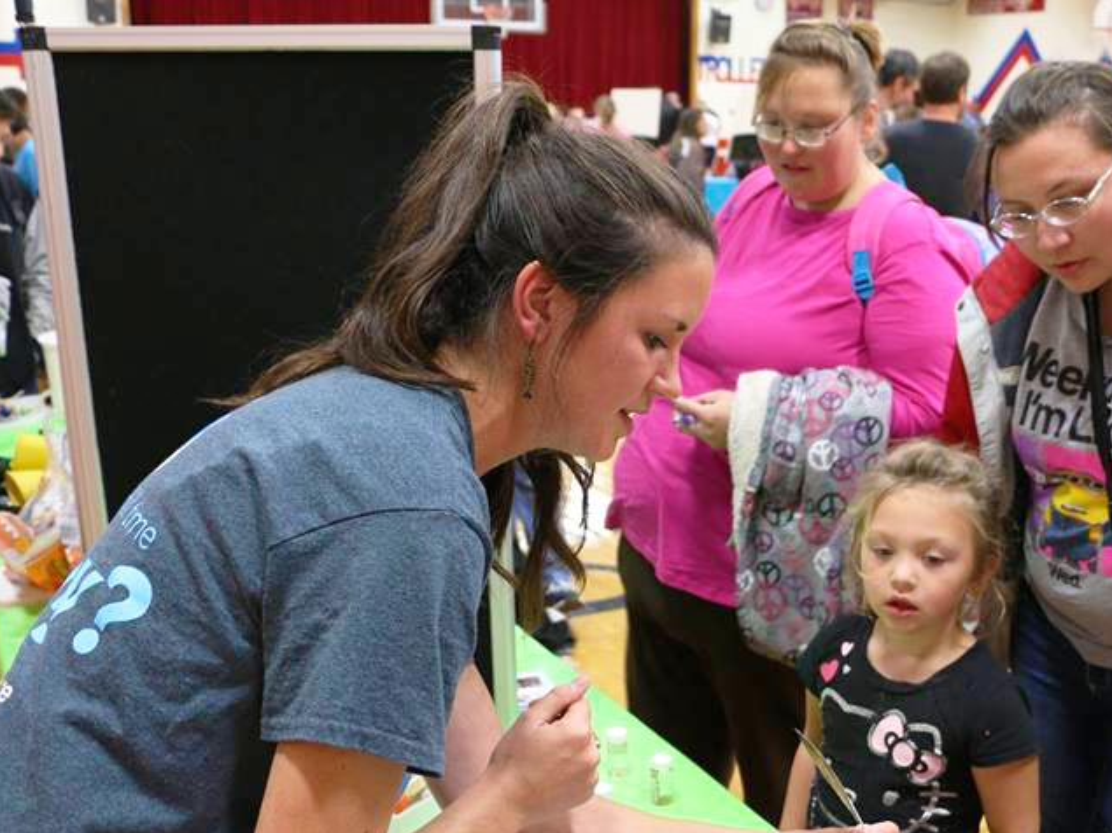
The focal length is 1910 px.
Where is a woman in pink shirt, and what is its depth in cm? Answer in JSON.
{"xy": [785, 336], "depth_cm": 249.0}
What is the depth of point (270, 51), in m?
1.998
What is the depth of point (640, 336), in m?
1.564
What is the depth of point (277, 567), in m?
1.403
